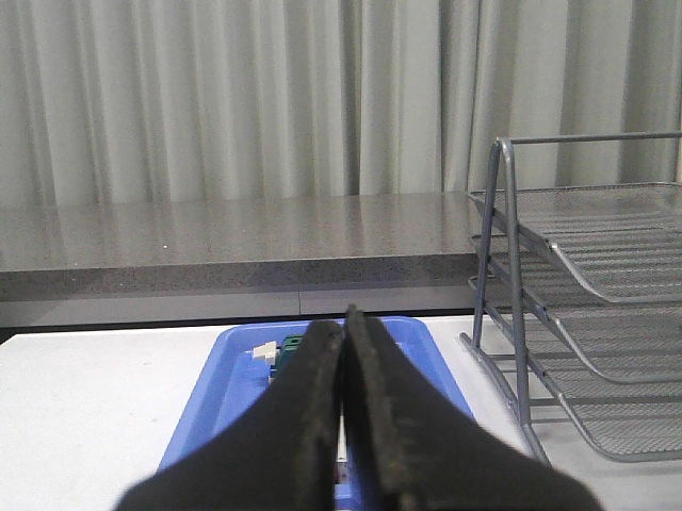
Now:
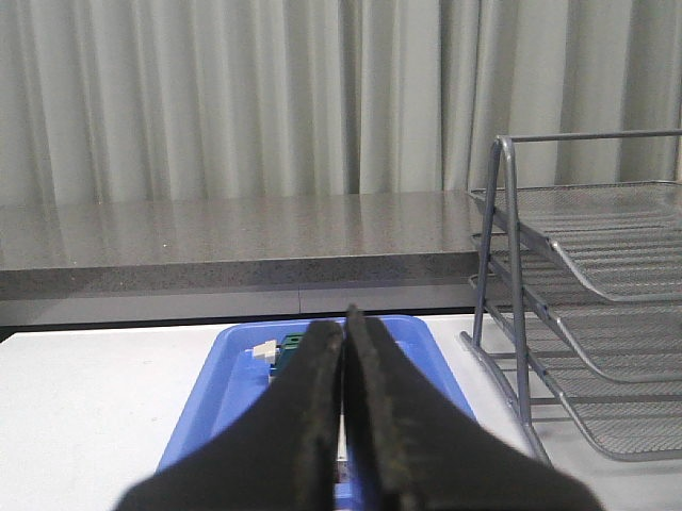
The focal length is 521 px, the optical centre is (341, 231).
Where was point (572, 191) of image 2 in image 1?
[572, 192]
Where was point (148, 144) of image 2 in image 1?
[148, 145]
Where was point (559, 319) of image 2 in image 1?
[559, 321]
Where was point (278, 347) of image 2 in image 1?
[278, 348]
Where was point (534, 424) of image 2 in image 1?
[533, 425]
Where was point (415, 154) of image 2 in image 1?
[414, 156]
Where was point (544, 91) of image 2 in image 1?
[543, 92]
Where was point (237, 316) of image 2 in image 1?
[237, 318]
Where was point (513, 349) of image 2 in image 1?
[512, 351]
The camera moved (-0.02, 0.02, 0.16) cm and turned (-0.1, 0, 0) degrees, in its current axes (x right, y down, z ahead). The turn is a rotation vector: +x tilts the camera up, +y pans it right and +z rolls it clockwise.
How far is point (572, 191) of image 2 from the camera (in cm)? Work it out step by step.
Same point in image 1: (572, 192)
Lens distortion: small
Corrected for the turn = (572, 192) rotated by (0.1, 0, 0) degrees = (572, 191)
Shift in x = 572 − 572 = 0 px, too small to triangulate
Estimated depth ≈ 70.3 cm
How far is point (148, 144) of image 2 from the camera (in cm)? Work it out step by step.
Same point in image 1: (148, 145)
Lens distortion: small
Corrected for the turn = (148, 145) rotated by (0.1, 0, 0) degrees = (148, 144)
Shift in x = 148 − 148 = 0 px, too small to triangulate
Estimated depth ≈ 133.9 cm
